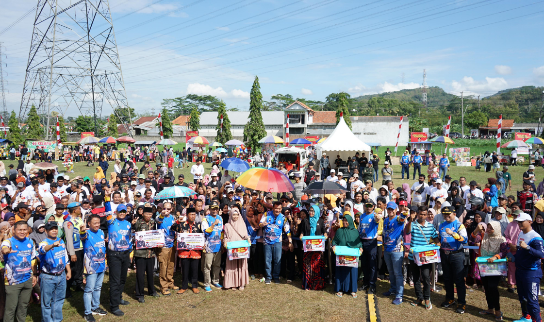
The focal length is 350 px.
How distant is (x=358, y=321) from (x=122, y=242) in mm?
4239

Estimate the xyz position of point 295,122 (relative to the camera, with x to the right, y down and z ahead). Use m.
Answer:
(4.57, -7.46, 66.62)

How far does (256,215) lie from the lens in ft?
25.0

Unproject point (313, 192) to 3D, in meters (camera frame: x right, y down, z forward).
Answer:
(1.06, 0.80, 8.84)

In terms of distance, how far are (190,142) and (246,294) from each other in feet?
86.9

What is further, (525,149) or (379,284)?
(525,149)

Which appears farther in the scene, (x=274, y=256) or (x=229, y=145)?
(x=229, y=145)

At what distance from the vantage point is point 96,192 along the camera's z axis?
36.3 ft

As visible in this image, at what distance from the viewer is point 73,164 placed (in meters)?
26.2

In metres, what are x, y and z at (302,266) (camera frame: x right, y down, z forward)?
(0.69, 2.38, 7.80)

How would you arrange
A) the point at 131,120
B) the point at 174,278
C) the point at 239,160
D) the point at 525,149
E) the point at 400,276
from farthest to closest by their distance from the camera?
the point at 131,120 > the point at 525,149 > the point at 239,160 > the point at 174,278 > the point at 400,276

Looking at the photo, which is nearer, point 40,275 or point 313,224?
point 40,275

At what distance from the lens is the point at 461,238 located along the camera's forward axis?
595cm

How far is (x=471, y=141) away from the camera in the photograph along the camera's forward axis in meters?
61.6

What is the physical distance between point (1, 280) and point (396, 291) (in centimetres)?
660

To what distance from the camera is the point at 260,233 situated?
754cm

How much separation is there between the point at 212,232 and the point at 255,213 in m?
1.15

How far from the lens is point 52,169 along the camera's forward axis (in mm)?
14461

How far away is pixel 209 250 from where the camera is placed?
22.8 feet

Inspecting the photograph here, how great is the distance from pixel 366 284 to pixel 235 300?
2.63 meters

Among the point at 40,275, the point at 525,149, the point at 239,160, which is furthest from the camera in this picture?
the point at 525,149

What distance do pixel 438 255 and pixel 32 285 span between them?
662 cm

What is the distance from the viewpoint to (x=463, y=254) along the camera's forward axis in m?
6.07
